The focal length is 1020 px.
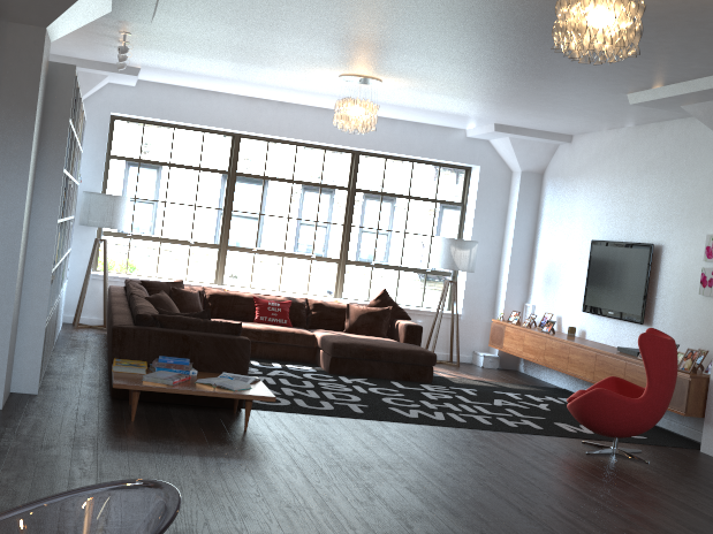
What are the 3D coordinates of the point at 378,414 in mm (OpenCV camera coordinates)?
(178, 1214, 8388)

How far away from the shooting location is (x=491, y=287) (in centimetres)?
1338

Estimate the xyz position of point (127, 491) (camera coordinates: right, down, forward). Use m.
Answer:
(-0.36, 0.35, 1.58)

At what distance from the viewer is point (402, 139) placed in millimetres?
12981

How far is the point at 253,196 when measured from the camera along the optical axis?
42.4 ft

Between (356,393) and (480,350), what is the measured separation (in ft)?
14.0

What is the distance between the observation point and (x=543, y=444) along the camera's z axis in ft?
26.4

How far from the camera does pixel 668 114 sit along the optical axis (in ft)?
32.7

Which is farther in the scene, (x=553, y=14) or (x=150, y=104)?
(x=150, y=104)

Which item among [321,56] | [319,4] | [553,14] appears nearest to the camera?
[553,14]

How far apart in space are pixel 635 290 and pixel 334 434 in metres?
4.42

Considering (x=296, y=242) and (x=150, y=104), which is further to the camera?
(x=296, y=242)

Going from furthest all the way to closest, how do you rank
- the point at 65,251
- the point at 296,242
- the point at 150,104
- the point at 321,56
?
the point at 296,242 > the point at 150,104 > the point at 65,251 > the point at 321,56

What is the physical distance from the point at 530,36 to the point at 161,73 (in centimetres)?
536

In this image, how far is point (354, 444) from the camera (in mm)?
7074

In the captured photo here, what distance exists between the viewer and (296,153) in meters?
13.0

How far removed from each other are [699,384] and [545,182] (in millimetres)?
4840

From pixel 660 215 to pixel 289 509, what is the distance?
634 cm

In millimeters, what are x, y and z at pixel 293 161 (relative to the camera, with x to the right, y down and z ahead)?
(-813, -1348, 13046)

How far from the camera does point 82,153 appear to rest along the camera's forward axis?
11682 millimetres

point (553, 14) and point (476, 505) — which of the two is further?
point (553, 14)

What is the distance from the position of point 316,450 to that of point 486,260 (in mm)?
7026

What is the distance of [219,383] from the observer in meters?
7.08
